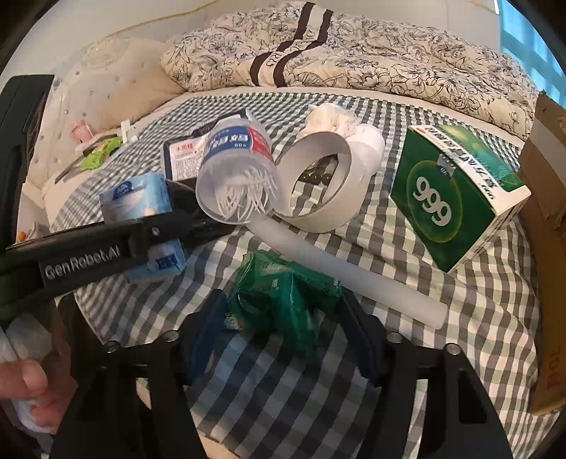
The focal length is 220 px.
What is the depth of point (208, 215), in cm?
15.5
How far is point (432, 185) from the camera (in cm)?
12.3
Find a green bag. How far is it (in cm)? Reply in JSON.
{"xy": [276, 293], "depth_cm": 10.3}
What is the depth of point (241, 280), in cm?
11.8
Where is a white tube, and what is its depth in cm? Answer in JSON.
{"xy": [384, 290], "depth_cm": 12.6}
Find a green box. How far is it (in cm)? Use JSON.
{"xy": [456, 193], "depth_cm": 10.1}
